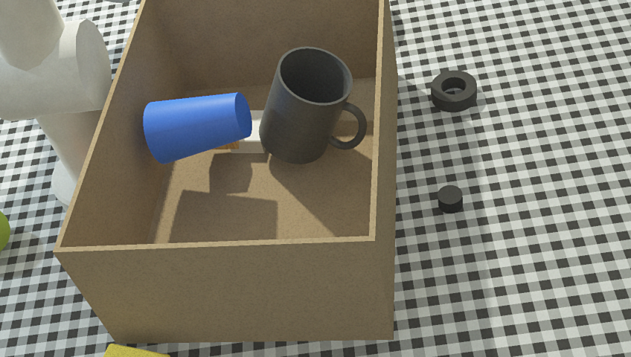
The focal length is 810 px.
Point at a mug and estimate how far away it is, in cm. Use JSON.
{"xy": [300, 119], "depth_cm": 91.7}
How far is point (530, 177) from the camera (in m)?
0.930
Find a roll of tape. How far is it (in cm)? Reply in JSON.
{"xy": [454, 100], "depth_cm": 100.5}
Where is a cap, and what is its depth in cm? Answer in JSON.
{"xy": [450, 198], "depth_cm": 90.6}
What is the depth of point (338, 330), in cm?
81.7
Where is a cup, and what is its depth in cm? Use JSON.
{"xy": [195, 125], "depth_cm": 90.8}
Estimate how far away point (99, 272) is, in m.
0.769
